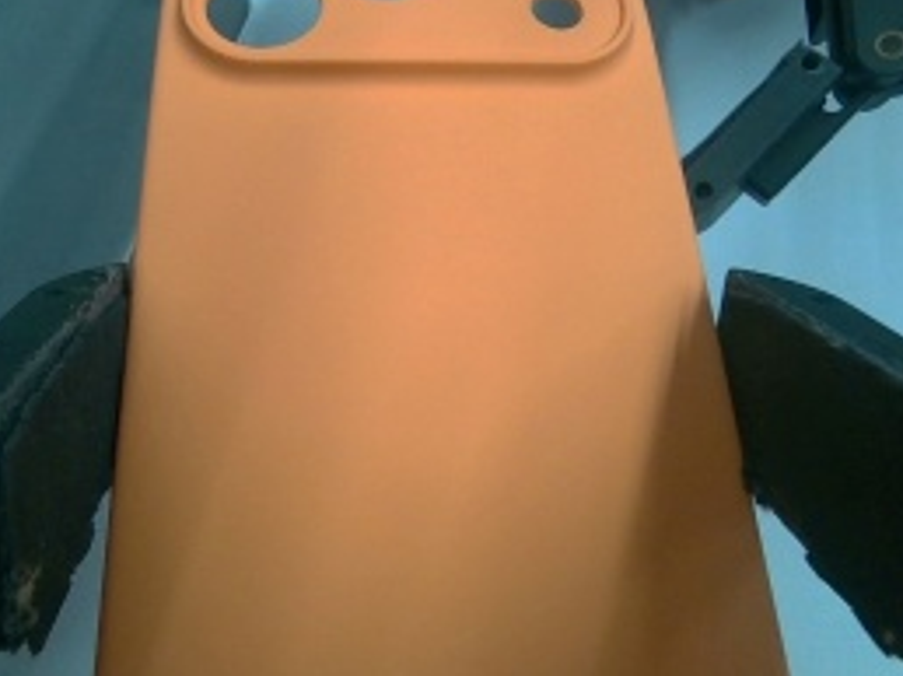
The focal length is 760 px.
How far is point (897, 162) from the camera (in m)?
0.222
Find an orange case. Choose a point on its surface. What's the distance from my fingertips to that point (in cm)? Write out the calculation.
Where the fingertips would meet: at (422, 313), depth ≈ 11.4 cm
Orange case: at (432, 499), depth ≈ 8.1 cm
Ahead = object depth − fingertip depth = 8.1 − 11.4 = -3.3 cm
Right of the fingertips ≈ -0.2 cm
Down from the fingertips ≈ 1.8 cm
Distance = √(ahead² + right² + down²) = √((-3.3)² + (-0.2)² + 1.8²) = 3.8 cm
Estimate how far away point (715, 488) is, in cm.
8.3
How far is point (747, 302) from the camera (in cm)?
8.4
